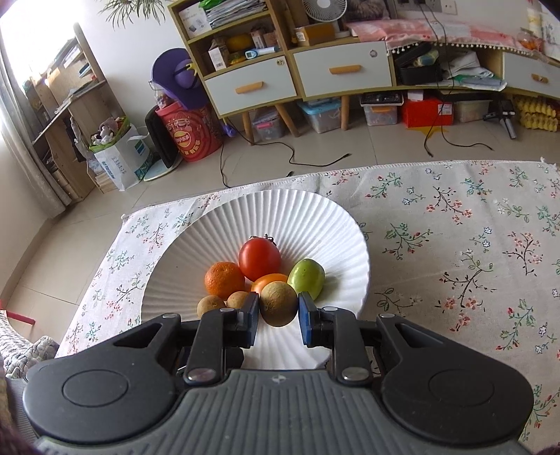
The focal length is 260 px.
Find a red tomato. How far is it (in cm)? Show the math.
Position in the image: (259, 259)
Edges: (238, 264), (279, 250)
Size in pixels = √((279 − 238)² + (264 − 250)²) = 43 px
Actual size ≈ 3.8 cm
Depth = focal length × actual size ÷ size in pixels = 260 × 3.8 ÷ 43 = 23.0 cm
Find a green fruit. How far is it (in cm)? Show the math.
Position in the image: (306, 279)
Edges: (290, 271), (324, 284)
Size in pixels = √((324 − 290)² + (284 − 271)²) = 36 px
Actual size ≈ 2.7 cm
Depth = focal length × actual size ÷ size in pixels = 260 × 2.7 ÷ 36 = 19.5 cm
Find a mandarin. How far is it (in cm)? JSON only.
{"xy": [223, 282], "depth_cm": 22.2}
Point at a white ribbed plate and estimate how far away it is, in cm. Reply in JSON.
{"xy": [314, 224], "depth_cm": 23.8}
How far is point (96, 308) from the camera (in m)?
0.31
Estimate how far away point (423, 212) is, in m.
0.25
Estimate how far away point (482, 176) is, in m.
0.24
